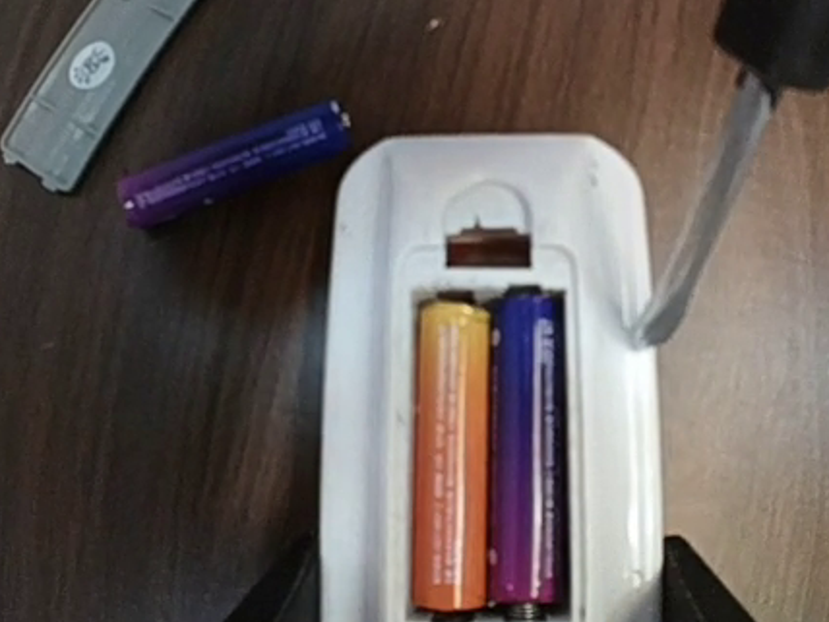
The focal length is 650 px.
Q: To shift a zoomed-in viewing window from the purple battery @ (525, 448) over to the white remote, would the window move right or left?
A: Left.
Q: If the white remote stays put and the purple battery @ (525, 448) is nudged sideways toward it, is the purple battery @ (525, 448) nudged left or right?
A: Left.
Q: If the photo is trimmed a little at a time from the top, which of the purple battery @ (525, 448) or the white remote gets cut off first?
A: The white remote.
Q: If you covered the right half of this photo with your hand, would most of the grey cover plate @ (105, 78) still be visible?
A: Yes.
